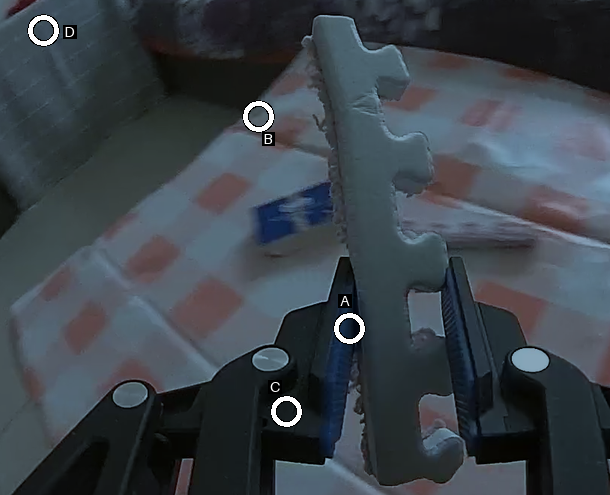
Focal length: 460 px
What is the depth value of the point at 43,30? 114.0 centimetres
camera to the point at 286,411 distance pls 7.8 centimetres
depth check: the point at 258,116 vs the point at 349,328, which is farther the point at 258,116
